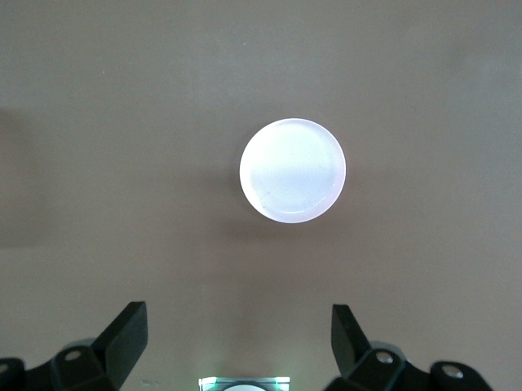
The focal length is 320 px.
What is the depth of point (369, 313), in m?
0.638
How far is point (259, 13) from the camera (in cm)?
50.4
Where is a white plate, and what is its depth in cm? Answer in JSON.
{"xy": [292, 170], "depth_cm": 56.3}
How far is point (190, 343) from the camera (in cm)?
65.3
